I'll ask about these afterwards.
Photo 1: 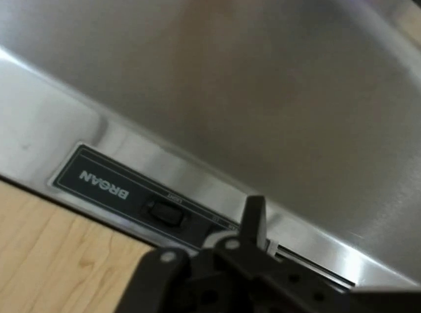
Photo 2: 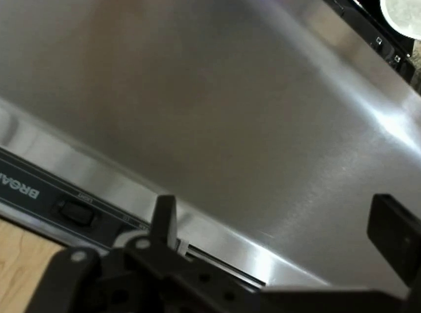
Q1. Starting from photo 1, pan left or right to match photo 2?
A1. right

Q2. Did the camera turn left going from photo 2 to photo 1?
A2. yes

